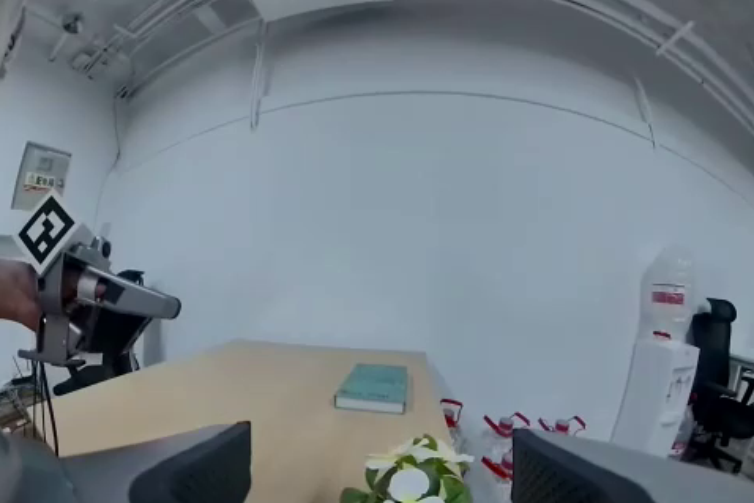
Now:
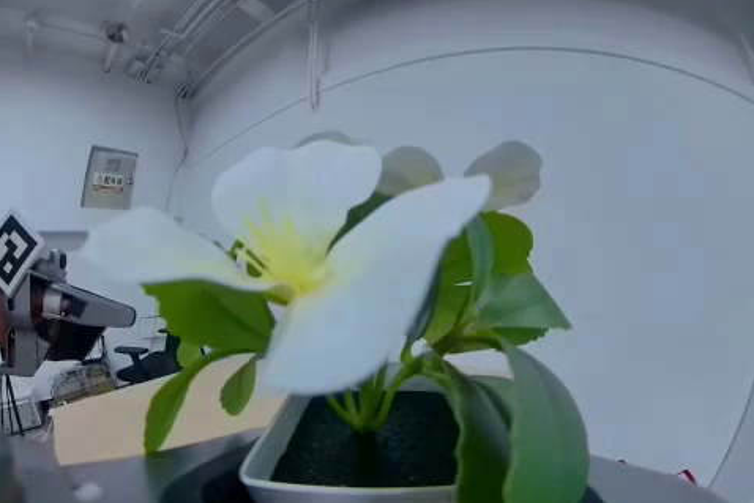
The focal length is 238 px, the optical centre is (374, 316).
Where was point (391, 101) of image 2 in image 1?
[323, 131]
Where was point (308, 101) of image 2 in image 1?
[248, 120]
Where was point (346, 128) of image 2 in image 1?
[281, 151]
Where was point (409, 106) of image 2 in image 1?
[337, 137]
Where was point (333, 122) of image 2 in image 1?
[270, 143]
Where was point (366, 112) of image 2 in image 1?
[300, 138]
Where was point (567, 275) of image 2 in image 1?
[457, 275]
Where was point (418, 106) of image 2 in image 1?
[345, 137]
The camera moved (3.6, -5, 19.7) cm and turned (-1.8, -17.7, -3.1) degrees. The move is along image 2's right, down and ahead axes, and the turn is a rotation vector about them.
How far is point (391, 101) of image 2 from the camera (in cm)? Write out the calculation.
In image 1: (323, 131)
Lens distortion: too large to triangulate
Depth ~ 85.5 cm
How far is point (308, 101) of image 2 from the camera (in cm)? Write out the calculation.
In image 1: (248, 120)
Lens distortion: too large to triangulate
Depth ~ 104.5 cm
